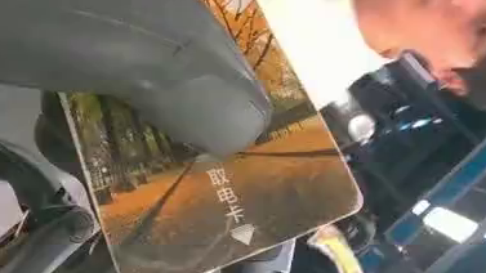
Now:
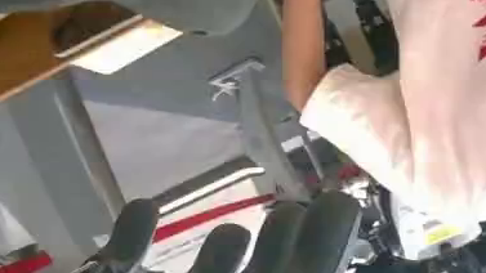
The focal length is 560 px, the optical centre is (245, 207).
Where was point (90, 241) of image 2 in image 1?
out of view
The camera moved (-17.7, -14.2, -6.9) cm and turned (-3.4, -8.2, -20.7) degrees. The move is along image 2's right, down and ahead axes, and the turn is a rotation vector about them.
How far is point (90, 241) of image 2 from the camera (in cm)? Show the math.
Match in image 1: out of view, so can't triangulate
Depth by eye: about 132.7 cm
